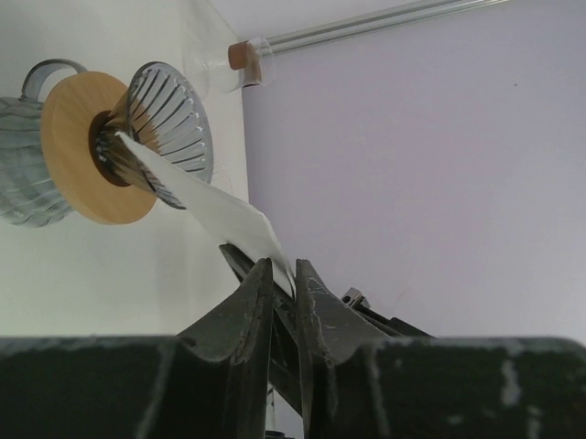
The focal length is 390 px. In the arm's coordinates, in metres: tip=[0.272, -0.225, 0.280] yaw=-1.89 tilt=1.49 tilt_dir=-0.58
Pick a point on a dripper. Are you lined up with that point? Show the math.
Dripper: pixel (163, 118)
Where the gripper would land if it went straight down: left of the image
Offset right in the image ≈ 0.089 m
Offset up in the image ≈ 0.170 m
Image right, in the arm's axes = (cos(yaw), sin(yaw)) = (cos(-1.89), sin(-1.89)) = (-0.314, -0.949)
Image up, in the arm's axes = (-sin(yaw), cos(yaw)) = (0.949, -0.314)
Move = offset right × image right + offset up × image up = 0.089 × (-0.314, -0.949) + 0.170 × (0.949, -0.314) = (0.133, -0.138) m
New position = tip + move = (0.272, -0.225) + (0.133, -0.138) = (0.405, -0.363) m
Distance to move = √(0.133² + (-0.138)²) = 0.192 m
Lined up (within 0.02 m)? 0.192 ≥ 0.02, so no
